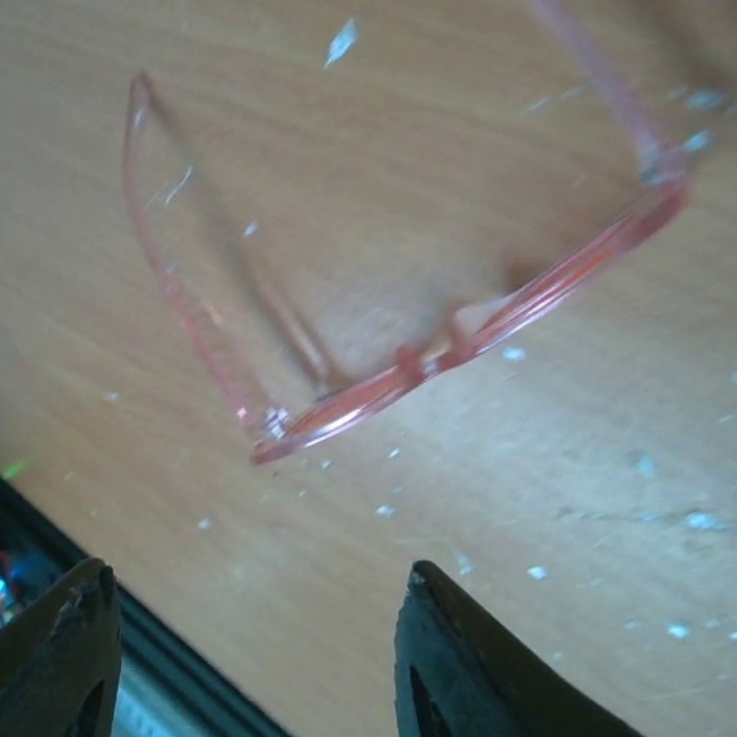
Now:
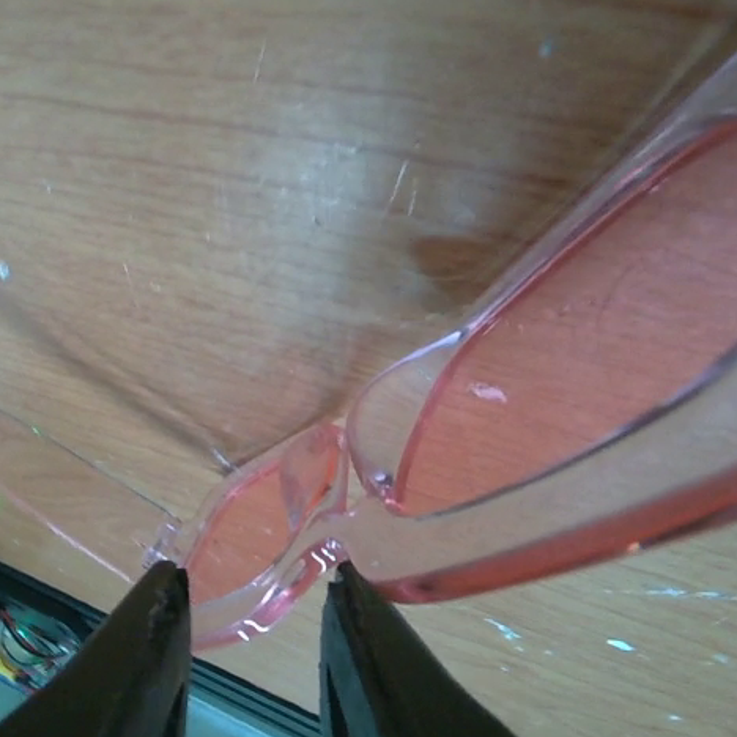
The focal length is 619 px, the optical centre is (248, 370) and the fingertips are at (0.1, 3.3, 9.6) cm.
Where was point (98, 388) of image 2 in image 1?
[263, 322]
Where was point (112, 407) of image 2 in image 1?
[266, 337]
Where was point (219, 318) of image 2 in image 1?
[375, 283]
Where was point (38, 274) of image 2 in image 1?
[274, 236]
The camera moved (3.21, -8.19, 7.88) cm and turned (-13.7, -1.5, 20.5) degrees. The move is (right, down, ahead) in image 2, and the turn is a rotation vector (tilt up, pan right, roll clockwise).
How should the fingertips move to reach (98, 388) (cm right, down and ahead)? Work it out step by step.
In image 1: (263, 322)
Lens distortion: small
With the camera's turn undone = (263, 322) rotated by (13.7, 1.5, -20.5) degrees = (234, 165)
Disparity in y = 165 - 388 = -223 px
Pixels from centre = 165 - 370 = -205 px
Depth = (focal length * move down - pixels from centre * move ahead) / disparity = (619 * (-8.19) - (-205) * 7.88) / (-223) = (-5069.61 - (-1615.4)) / (-223) = -3454.21 / (-223) = 15.5 cm
Right of the camera = (x - centre x) * depth / focal length = (98 - 248) * 15.5 / 619 = -3.8 cm
Down from the camera = (y - centre y) * depth / focal length = (388 - 370) * 15.5 / 619 = 0.5 cm
Offset = (right, down, depth) - fingertips = (-3.8, 0.5, 15.5) - (0.1, 3.3, 9.6) = (-3.9, -2.8, 5.9) cm
Between the fingers? no
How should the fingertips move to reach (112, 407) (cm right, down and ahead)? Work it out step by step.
In image 1: (266, 337)
Lens distortion: small
With the camera's turn undone = (266, 337) rotated by (13.7, 1.5, -20.5) degrees = (243, 179)
Disparity in y = 179 - 407 = -228 px
Pixels from centre = 179 - 370 = -191 px
Depth = (focal length * move down - pixels from centre * move ahead) / disparity = (619 * (-8.19) - (-191) * 7.88) / (-228) = (-5069.61 - (-1505.08)) / (-228) = -3564.53 / (-228) = 15.6 cm
Right of the camera = (x - centre x) * depth / focal length = (112 - 248) * 15.6 / 619 = -3.4 cm
Down from the camera = (y - centre y) * depth / focal length = (407 - 370) * 15.6 / 619 = 0.9 cm
Offset = (right, down, depth) - fingertips = (-3.4, 0.9, 15.6) - (0.1, 3.3, 9.6) = (-3.5, -2.4, 6.0) cm
Between the fingers? no
